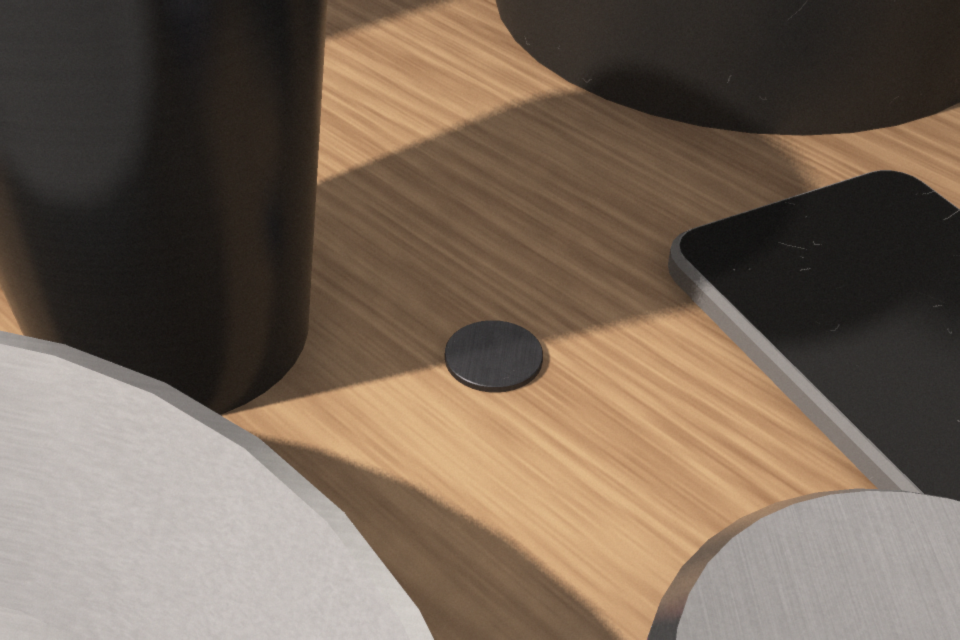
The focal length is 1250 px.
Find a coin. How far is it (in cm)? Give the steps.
Location: (493, 356)
Endpoints: (445, 356), (542, 356)
Size in pixels = 542 - 445 = 97 px
True size ≈ 2.1 cm
Depth = focal length · true size / size in pixels = 1250 · 2.1 / 97 = 27.1 cm
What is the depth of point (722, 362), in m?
0.28
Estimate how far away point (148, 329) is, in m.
0.24
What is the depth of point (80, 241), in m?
0.22
